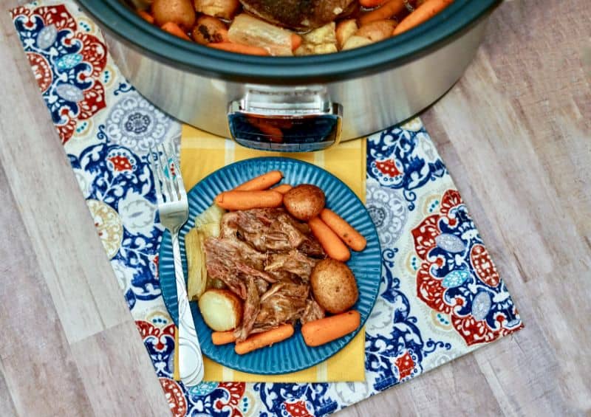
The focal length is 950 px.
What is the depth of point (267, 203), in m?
0.843
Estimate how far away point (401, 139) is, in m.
0.892
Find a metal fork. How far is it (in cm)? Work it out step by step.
Pixel: (175, 222)
Edges: (164, 145), (193, 384)
Size in the image = sqrt((193 - 164)**2 + (384 - 145)**2) = 241 px
Actual size ~ 21.3 cm
Depth = focal length * actual size / size in the image = 950 * 21.3 / 241 = 84.0 cm
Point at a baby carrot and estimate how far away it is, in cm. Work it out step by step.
Pixel: (249, 199)
Edges: (216, 200), (282, 198)
Size in the image = sqrt((282 - 216)**2 + (200 - 198)**2) = 66 px
Actual size ~ 5.9 cm
Depth = focal length * actual size / size in the image = 950 * 5.9 / 66 = 84.9 cm
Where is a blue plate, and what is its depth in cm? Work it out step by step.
Pixel: (358, 263)
Edges: (250, 372), (303, 164)
Size in the image = sqrt((303 - 250)**2 + (372 - 164)**2) = 215 px
Actual size ~ 19.0 cm
Depth = focal length * actual size / size in the image = 950 * 19.0 / 215 = 84.0 cm
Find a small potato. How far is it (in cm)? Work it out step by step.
Pixel: (334, 285)
Edges: (322, 260), (344, 311)
Size in the image = sqrt((344 - 322)**2 + (311 - 260)**2) = 56 px
Actual size ~ 4.8 cm
Depth = focal length * actual size / size in the image = 950 * 4.8 / 56 = 81.4 cm
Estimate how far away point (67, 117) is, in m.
0.892
